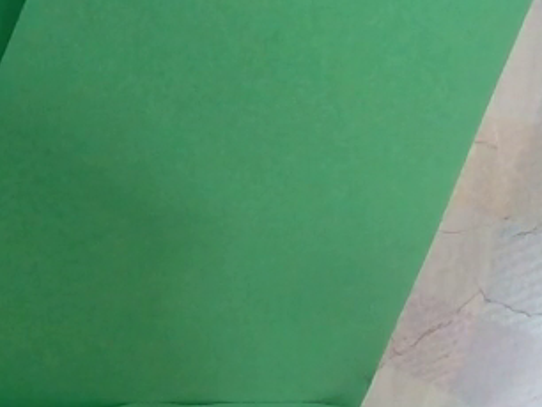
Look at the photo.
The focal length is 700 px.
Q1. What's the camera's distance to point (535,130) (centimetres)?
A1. approx. 16.3 cm

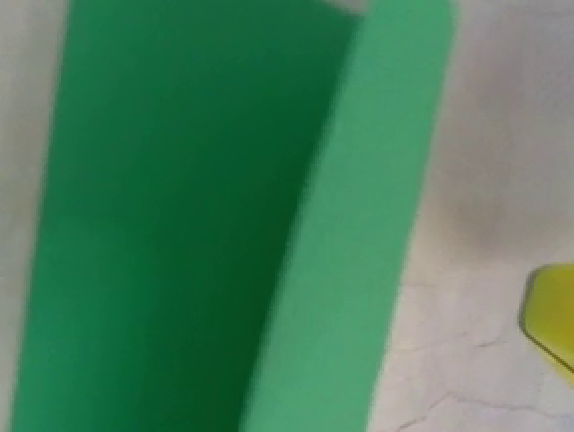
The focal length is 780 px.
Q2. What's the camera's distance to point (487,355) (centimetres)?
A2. approx. 24.0 cm

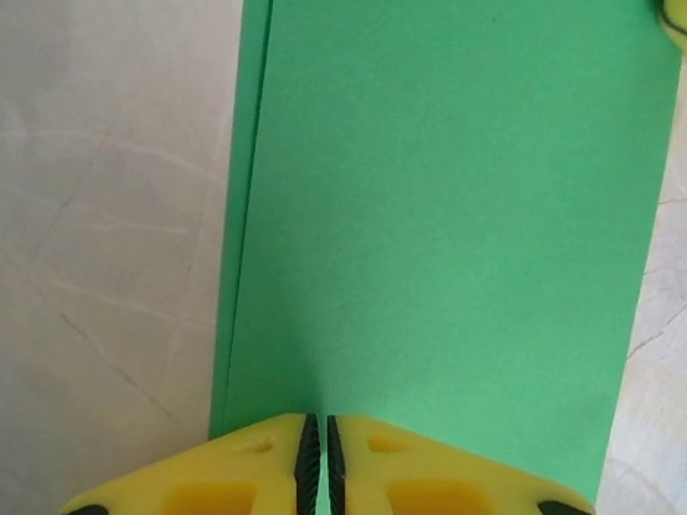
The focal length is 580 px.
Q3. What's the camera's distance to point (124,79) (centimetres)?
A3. approx. 6.0 cm

